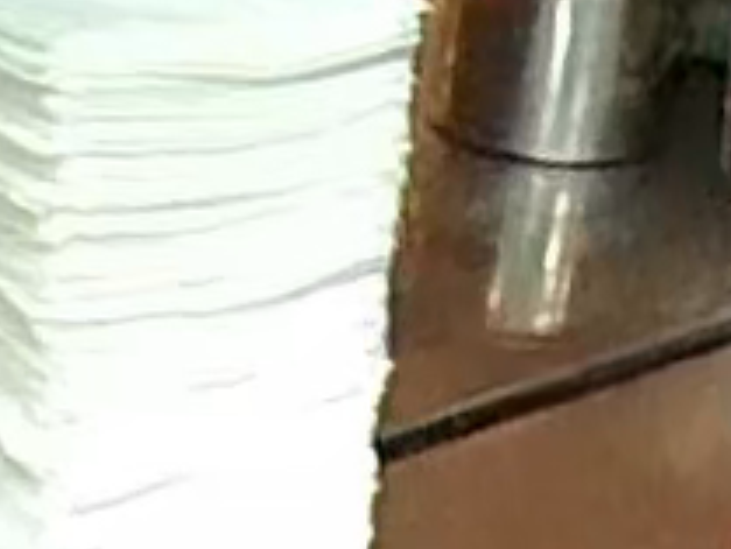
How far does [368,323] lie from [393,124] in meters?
0.072

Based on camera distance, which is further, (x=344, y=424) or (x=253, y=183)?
(x=344, y=424)

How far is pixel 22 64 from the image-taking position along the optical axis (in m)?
0.527

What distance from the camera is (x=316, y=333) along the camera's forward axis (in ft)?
2.061

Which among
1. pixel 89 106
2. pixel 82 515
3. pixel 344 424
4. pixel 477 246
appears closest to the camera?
pixel 89 106

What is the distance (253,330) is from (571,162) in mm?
476

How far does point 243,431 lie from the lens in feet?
2.035

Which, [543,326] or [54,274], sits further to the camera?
[543,326]

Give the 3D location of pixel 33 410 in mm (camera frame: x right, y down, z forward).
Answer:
(-93, 38, 570)

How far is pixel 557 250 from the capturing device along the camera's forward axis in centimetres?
105.2

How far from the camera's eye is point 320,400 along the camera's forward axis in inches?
25.08

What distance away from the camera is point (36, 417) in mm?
571

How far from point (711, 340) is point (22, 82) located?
0.447m

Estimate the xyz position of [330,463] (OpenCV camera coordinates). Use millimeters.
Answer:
(-11, 60, 651)

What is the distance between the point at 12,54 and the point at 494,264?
53.4cm

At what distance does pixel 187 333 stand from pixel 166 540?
6.9cm

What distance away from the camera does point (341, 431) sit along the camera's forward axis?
0.650 metres

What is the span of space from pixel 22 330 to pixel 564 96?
1.737ft

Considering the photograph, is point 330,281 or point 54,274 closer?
point 54,274

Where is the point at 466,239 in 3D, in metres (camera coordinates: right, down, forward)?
(0.049, -0.017, 1.018)

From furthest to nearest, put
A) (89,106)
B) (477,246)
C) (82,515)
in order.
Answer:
(477,246), (82,515), (89,106)

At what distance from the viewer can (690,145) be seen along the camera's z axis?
43.14 inches

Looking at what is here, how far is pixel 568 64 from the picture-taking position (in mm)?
1020
